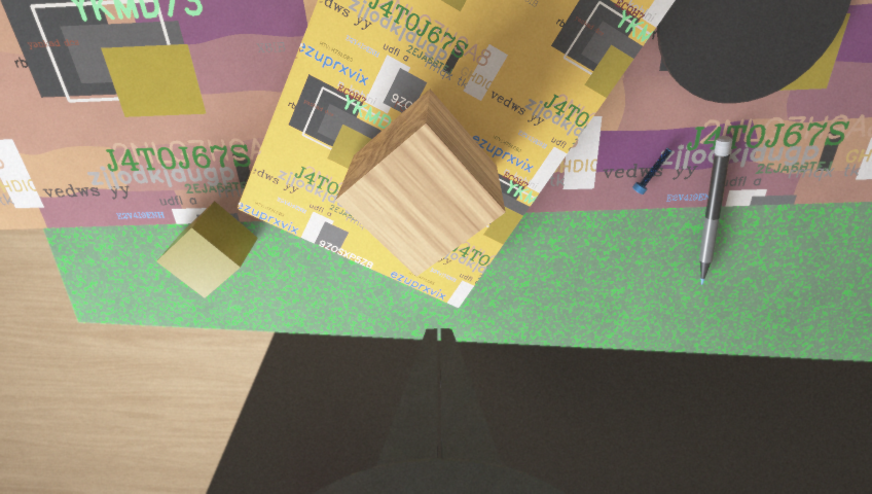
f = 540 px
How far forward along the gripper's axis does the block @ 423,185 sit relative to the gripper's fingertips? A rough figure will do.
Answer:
~3 inches
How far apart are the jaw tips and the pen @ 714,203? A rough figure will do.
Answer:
~8 inches
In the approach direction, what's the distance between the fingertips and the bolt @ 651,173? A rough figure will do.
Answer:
~5 inches
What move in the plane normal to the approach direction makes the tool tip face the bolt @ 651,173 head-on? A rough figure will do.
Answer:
5 inches right and 0 inches up
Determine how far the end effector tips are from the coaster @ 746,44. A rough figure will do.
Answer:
~9 inches
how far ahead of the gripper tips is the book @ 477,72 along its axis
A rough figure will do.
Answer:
~5 inches
